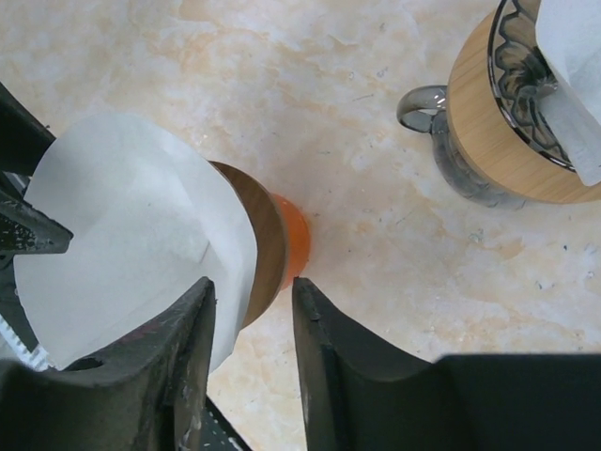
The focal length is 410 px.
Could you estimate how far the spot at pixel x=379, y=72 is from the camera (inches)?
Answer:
13.7 in
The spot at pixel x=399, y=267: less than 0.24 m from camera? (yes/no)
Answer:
No
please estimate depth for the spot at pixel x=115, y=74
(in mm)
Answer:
388 mm
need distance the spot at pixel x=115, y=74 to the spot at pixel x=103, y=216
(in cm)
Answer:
27.9 cm
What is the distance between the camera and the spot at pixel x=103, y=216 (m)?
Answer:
0.171 m
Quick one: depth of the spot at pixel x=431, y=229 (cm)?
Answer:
33.8 cm
